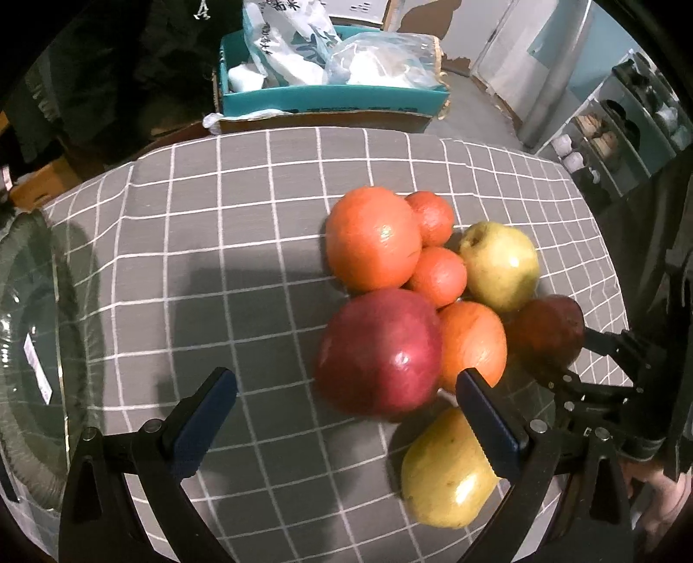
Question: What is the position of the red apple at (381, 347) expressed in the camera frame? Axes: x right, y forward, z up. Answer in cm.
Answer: 1.5, 11.0, -2.3

